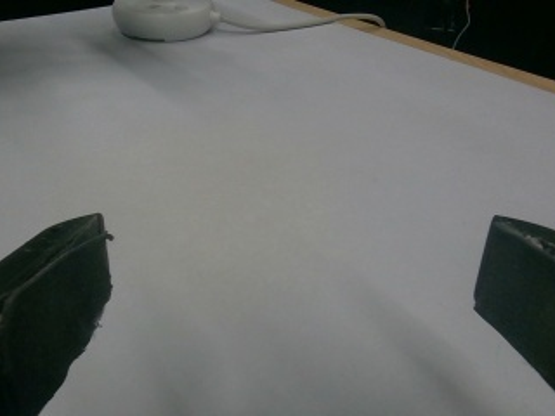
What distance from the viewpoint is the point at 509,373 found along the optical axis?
0.158 m

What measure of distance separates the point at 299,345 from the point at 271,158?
0.137 meters

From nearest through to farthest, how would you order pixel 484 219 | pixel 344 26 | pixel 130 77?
pixel 484 219 < pixel 130 77 < pixel 344 26

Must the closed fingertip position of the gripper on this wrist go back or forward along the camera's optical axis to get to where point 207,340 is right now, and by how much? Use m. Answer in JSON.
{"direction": "forward", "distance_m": 0.044}

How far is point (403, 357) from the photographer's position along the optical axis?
0.159 meters

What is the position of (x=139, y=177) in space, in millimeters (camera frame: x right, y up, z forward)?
(-87, 19, 233)

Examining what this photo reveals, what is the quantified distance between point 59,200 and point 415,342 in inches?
7.96

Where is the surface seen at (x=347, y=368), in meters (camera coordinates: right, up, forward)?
(0.028, -0.064, 0.153)

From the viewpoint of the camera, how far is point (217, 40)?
0.423 m

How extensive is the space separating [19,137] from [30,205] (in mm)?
81

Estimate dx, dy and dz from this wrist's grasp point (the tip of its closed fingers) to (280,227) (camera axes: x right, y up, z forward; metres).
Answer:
(0.000, -0.005, 0.097)

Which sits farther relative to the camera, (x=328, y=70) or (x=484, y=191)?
(x=328, y=70)

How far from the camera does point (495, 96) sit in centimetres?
35.8

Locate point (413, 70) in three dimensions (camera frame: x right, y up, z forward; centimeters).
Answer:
(13.8, 14.0, 39.1)

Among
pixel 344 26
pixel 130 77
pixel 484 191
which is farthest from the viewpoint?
pixel 344 26

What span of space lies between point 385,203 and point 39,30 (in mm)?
442

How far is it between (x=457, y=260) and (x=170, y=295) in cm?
14.6

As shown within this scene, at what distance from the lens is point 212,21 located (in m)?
0.433

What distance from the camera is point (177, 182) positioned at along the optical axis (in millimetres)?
232

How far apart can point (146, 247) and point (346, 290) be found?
10.3 cm

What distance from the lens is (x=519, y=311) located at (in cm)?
8.0

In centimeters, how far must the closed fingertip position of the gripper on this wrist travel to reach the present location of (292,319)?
7.0

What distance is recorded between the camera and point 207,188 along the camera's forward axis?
0.756 feet

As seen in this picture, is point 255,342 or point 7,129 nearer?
point 255,342

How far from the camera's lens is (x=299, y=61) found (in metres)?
0.393

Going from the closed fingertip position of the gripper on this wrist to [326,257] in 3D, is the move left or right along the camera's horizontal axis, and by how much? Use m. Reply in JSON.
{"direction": "right", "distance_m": 0.024}
